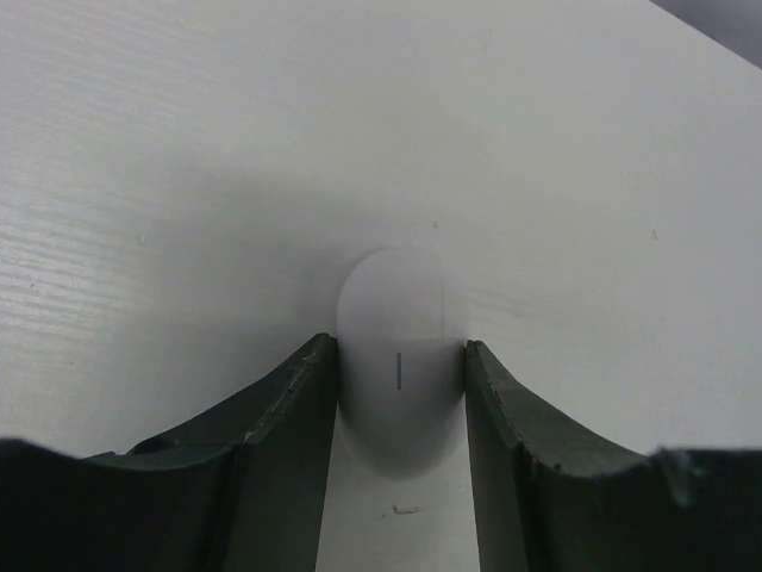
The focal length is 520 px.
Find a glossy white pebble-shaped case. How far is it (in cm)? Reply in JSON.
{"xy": [400, 340], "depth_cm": 13.8}
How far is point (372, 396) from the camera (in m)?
0.14
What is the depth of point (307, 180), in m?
0.14
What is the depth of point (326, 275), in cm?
14.8
